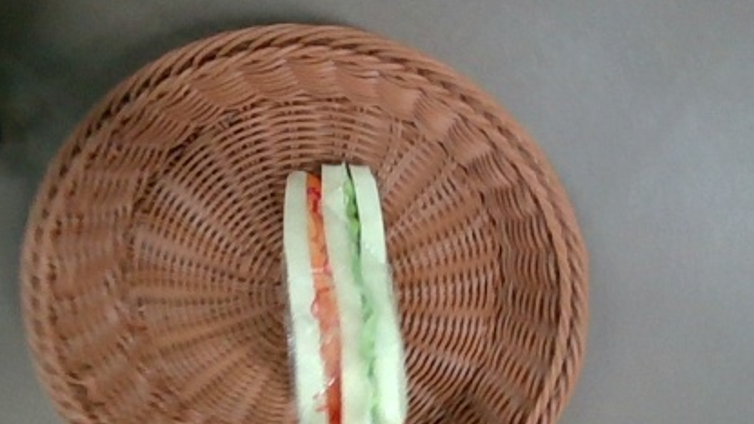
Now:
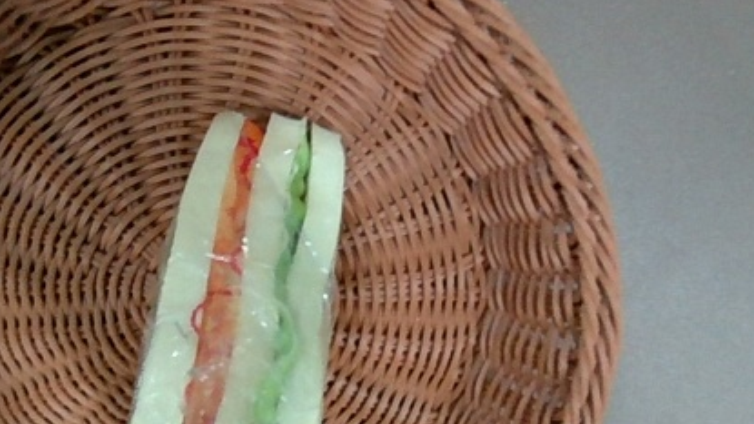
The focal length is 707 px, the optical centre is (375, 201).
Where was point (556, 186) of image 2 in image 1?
[515, 164]
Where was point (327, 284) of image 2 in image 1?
[385, 267]
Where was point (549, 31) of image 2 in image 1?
[492, 49]
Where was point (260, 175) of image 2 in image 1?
[326, 210]
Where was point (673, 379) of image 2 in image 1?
[651, 259]
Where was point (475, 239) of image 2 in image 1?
[479, 204]
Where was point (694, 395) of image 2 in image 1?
[670, 266]
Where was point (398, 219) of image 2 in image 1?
[424, 206]
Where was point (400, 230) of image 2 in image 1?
[427, 213]
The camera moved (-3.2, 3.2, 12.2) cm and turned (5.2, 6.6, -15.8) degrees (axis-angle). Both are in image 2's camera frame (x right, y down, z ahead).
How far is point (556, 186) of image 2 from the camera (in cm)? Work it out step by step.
Match in image 1: (515, 164)
Lens distortion: small
Without the rotation = (515, 164) rotated by (-5.2, -6.6, 15.8) degrees = (429, 255)
Disparity in x = 429 - 556 = -127 px
Pixels from centre = 429 - 375 = 54 px
Depth = (focal length · move right - pixels from centre · move ahead) / disparity = (707 · (-3.2) - 54 · 12.2) / (-127) = (-2262.4 - 658.8) / (-127) = -2921.2 / (-127) = 23.0 cm
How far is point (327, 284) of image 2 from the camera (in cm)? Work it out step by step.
Match in image 1: (385, 267)
Lens distortion: small
Without the rotation = (385, 267) rotated by (-5.2, -6.6, 15.8) degrees = (276, 321)
Disparity in x = 276 - 327 = -51 px
Pixels from centre = 276 - 375 = -99 px
Depth = (focal length · move right - pixels from centre · move ahead) / disparity = (707 · (-3.2) - (-99) · 12.2) / (-51) = (-2262.4 - (-1207.8)) / (-51) = -1054.6 / (-51) = 20.7 cm
